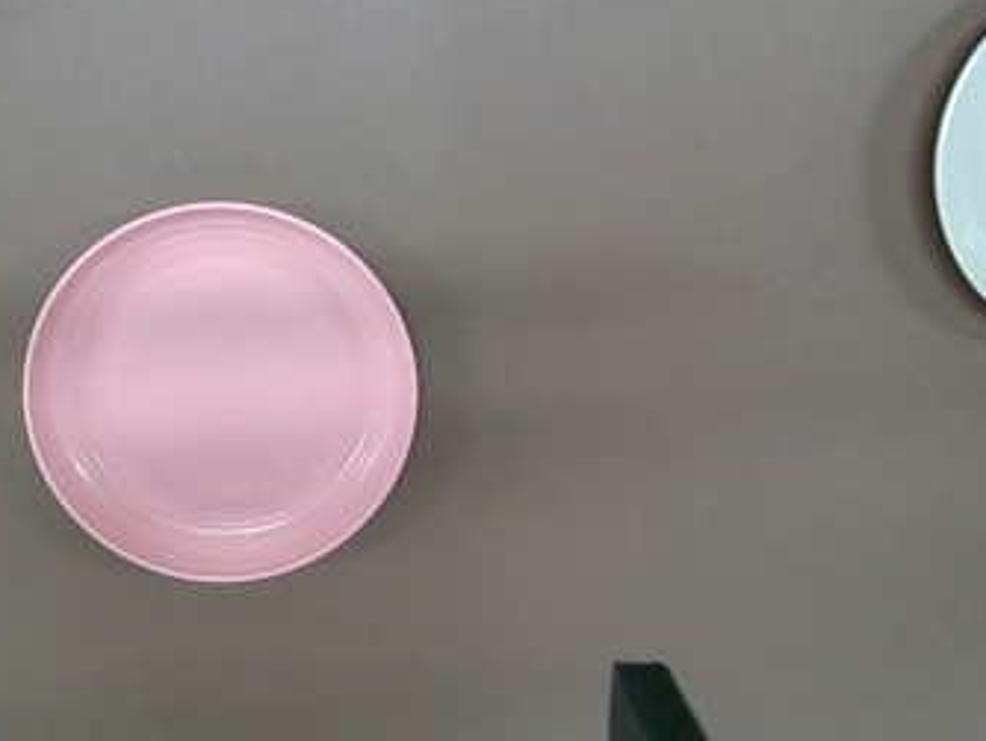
Q1. Is the pink plate seen at x=216, y=361 narrow enough to fit between gripper fingers that open to 10 centimetres? Return a boolean.
A1. false

Q2. Would the pink plate seen at x=216, y=361 need to be nudged right or left to be horizontally centred in the image?
A2. right

